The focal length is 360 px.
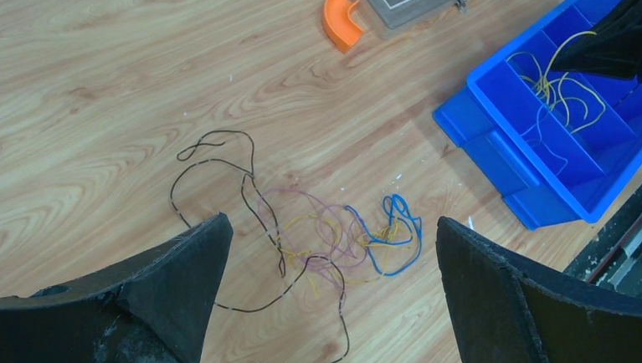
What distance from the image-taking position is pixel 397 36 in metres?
0.471

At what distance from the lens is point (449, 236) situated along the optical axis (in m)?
0.130

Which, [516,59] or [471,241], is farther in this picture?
[516,59]

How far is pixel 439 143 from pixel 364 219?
141mm

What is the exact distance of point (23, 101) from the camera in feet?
1.163

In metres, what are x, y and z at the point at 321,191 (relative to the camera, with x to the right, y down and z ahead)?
(0.000, 0.010, 0.391)

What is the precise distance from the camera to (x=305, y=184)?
39.0cm

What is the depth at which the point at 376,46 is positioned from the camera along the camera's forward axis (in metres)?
0.458

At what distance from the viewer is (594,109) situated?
1.463 feet

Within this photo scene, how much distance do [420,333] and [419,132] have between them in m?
0.229

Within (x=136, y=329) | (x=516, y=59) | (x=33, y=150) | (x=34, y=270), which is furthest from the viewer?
(x=516, y=59)

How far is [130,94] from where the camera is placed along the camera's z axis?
1.238 ft

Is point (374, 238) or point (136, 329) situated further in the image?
point (374, 238)

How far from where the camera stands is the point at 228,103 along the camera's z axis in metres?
0.397

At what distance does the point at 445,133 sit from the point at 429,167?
0.054m

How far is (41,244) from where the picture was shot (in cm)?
32.5

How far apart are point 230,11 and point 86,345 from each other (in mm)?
435

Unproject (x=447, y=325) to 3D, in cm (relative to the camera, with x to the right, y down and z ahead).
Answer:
(13.5, 15.4, 38.0)

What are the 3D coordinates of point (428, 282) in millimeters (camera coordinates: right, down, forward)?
(118, 110, 389)

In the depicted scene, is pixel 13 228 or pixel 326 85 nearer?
pixel 13 228

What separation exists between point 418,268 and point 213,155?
9.83 inches

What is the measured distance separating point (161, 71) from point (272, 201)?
0.605 feet

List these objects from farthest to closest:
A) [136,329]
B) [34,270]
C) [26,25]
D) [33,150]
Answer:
[26,25]
[33,150]
[34,270]
[136,329]
